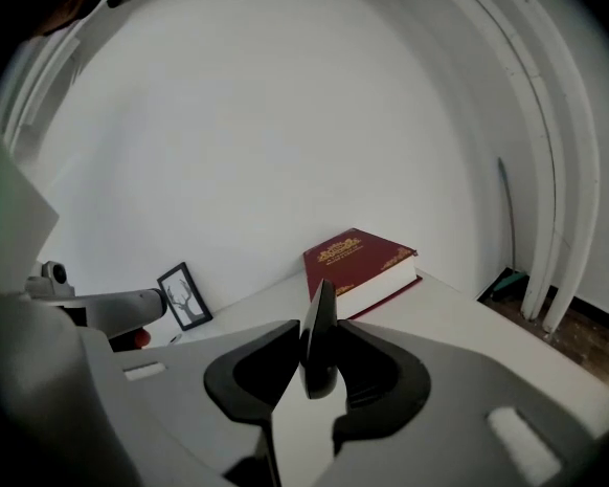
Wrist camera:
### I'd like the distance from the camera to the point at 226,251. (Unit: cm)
46.1

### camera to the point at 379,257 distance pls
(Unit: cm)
23.5

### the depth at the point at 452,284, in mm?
559

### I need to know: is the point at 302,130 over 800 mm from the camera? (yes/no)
no

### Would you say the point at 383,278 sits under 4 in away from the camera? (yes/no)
no

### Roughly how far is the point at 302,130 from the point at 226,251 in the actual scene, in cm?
42.2

